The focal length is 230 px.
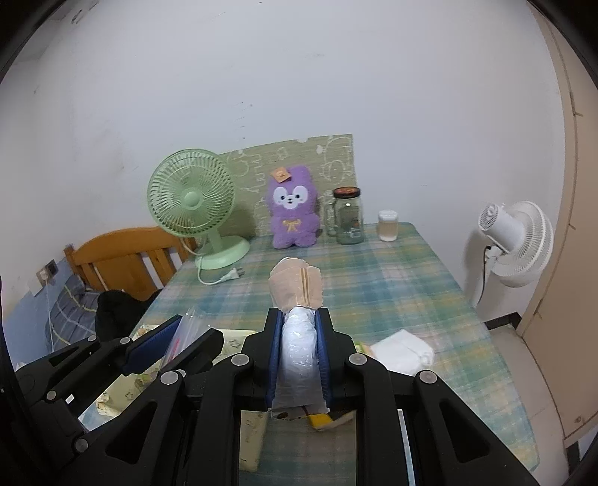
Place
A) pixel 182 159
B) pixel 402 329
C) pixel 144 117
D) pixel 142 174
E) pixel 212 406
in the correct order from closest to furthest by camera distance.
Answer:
pixel 212 406 → pixel 402 329 → pixel 182 159 → pixel 144 117 → pixel 142 174

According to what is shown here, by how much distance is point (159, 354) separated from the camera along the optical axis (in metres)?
0.113

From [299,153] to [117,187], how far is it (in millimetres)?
698

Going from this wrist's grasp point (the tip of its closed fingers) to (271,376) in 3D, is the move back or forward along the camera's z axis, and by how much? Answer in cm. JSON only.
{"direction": "back", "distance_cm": 5.6}

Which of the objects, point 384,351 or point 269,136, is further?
point 269,136

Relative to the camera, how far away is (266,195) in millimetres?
620

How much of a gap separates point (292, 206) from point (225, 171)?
0.194 metres

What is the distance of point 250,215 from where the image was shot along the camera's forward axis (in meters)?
0.705

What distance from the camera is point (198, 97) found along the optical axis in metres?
0.510

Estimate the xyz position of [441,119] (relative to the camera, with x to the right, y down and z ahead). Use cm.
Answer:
(43.2, -41.1, 49.5)

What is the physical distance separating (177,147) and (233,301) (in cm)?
51.4

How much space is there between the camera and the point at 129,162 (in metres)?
0.609

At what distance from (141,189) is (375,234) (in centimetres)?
79.9

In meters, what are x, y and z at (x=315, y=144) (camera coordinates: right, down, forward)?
(0.052, -0.312, 0.584)

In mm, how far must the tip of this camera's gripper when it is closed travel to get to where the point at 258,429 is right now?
183

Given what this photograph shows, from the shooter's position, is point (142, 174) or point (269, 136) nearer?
point (269, 136)

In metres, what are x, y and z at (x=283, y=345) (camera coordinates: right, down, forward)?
(-0.006, 0.040, 0.098)

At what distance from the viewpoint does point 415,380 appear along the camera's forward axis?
6.6 centimetres

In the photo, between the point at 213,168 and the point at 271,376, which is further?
the point at 213,168

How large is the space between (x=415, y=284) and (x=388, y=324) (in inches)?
4.89

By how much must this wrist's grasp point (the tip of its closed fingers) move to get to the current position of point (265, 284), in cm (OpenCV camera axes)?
(-7.0, 2.3, 37.5)

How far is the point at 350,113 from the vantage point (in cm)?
52.8

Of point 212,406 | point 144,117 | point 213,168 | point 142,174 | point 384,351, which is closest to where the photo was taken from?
point 212,406

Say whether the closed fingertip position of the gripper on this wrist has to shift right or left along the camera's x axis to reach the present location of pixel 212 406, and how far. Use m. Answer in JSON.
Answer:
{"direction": "left", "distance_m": 0.026}

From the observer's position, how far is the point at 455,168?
0.565 m

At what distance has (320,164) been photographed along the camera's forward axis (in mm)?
611

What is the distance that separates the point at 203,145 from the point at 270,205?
286mm
